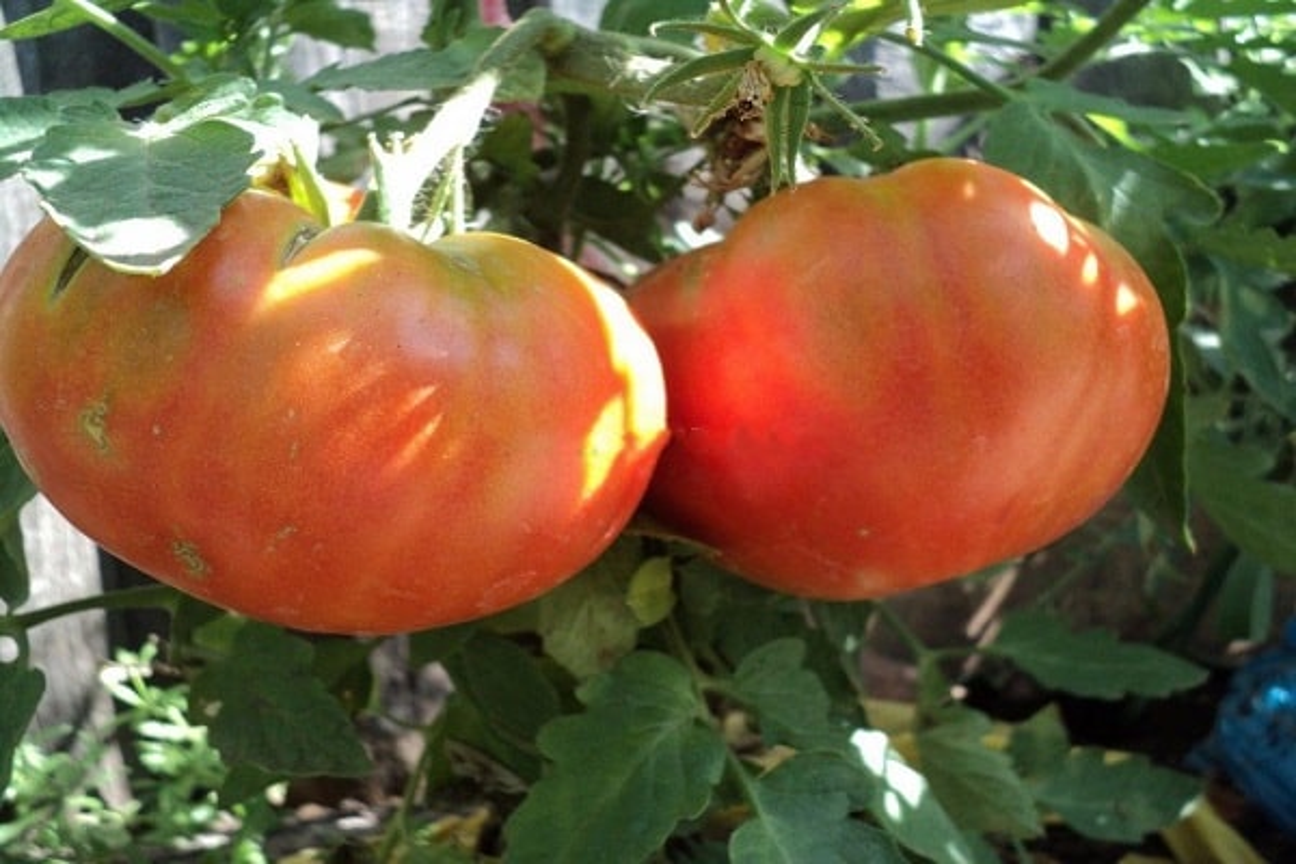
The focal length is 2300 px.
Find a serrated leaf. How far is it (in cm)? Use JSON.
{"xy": [139, 186], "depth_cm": 38.6}
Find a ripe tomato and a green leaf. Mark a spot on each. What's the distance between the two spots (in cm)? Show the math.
Ripe tomato: pixel (899, 379), depth ≈ 44.0 cm
Green leaf: pixel (437, 70), depth ≈ 46.7 cm
Difference in the image plane ≈ 11.1 cm
Depth difference = 46.7 − 44.0 = 2.7 cm
Straight-line distance = √(difference in the image plane² + depth difference²) = √(11.1² + 2.7²) = 11.4 cm
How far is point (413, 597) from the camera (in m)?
0.417
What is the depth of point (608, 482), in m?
0.429
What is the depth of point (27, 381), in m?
0.407
